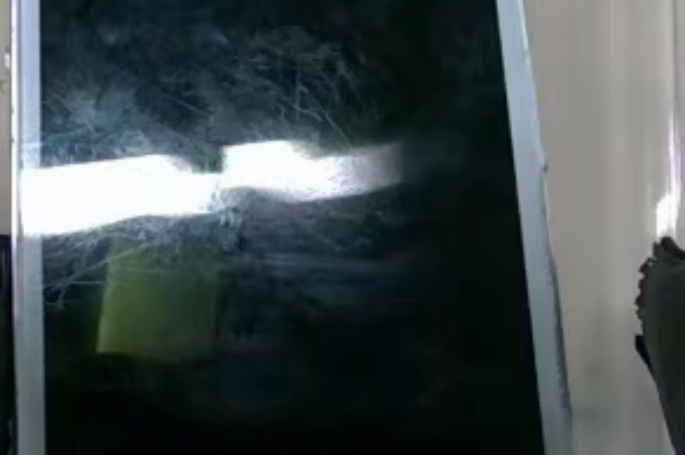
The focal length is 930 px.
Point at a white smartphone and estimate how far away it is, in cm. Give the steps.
Location: (292, 261)
Endpoints: (15, 251), (548, 242)
Span in pixels = sqrt((548 - 15)^2 + (251 - 242)^2) = 533 px
True span ≈ 5.3 cm
Depth = focal length * true span / span in pixels = 930 * 5.3 / 533 = 9.2 cm
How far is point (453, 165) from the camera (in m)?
0.095
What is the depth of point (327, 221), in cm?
9.3
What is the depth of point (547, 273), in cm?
9.3
